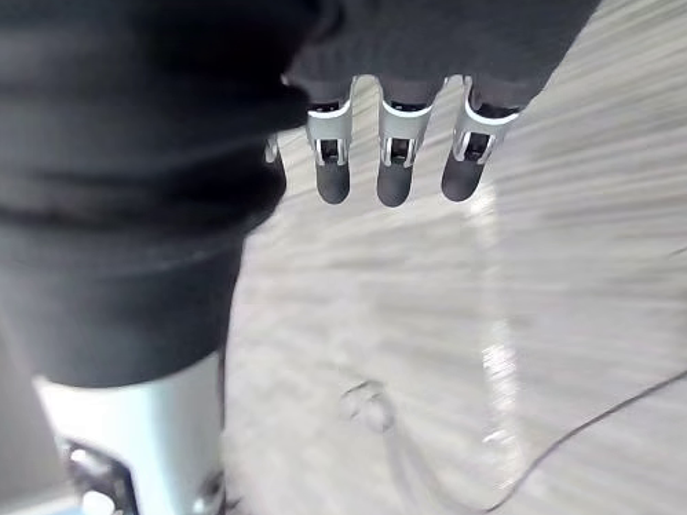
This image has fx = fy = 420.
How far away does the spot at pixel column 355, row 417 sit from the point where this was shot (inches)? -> Around 40.4 inches
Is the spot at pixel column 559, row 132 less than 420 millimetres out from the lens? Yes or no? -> No
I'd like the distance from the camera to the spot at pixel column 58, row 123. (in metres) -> Around 0.048 metres
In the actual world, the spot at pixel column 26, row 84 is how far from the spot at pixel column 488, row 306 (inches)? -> Around 29.9 inches
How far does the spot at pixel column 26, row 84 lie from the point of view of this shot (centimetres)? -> Around 4.6 centimetres
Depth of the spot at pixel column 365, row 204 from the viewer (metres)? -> Around 0.939 metres
